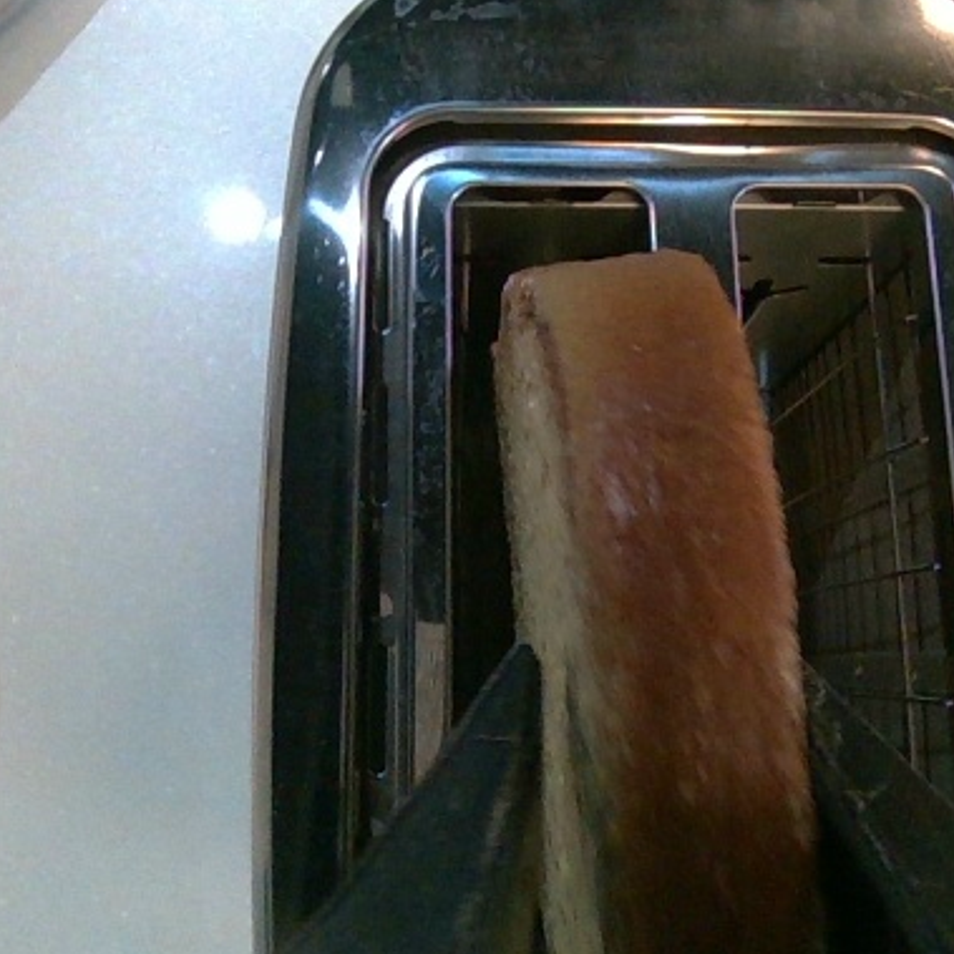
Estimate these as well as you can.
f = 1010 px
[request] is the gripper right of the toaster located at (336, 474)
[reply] Yep
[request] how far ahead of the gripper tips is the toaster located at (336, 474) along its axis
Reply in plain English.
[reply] To be level with the toaster located at (336, 474), the gripper must still advance 0.073 meters.
